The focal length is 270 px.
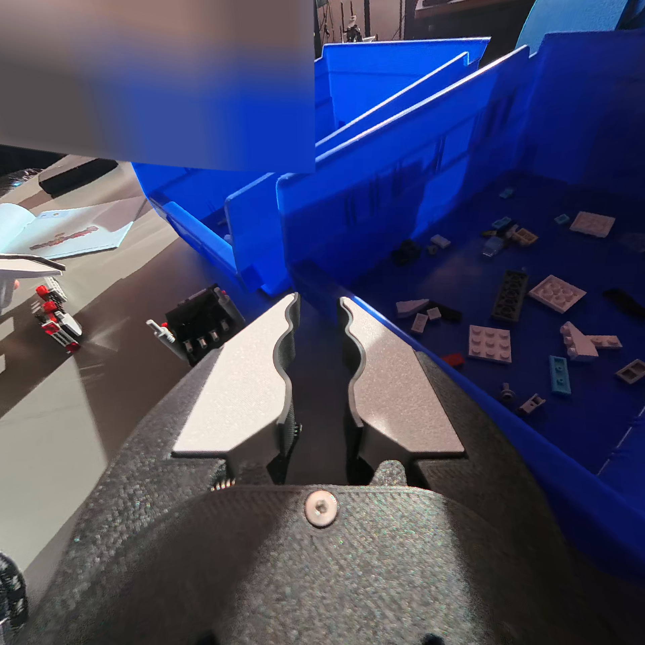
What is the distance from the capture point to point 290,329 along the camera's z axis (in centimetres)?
10.5

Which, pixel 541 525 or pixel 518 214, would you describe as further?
pixel 518 214

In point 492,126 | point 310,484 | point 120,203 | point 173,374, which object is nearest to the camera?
point 310,484

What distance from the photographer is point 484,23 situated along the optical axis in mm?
1324

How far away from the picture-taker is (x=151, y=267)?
0.994 feet

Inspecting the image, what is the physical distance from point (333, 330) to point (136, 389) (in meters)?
0.161

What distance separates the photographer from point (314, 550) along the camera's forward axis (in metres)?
0.045

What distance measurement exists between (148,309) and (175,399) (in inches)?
9.03

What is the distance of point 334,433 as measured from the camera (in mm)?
167

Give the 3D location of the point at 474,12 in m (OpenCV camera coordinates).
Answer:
(0.725, -1.480, 1.291)

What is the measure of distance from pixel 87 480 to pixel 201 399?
0.175 metres

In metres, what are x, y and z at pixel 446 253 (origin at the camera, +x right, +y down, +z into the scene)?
(0.108, -0.060, 0.237)

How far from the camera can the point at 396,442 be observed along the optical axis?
0.217 feet

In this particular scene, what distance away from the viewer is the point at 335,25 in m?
2.553

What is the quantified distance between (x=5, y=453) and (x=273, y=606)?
0.280m

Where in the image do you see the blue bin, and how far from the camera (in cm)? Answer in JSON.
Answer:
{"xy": [561, 464], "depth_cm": 9.8}

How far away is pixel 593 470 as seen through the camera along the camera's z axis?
0.133 meters

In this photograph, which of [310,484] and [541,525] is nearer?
[541,525]
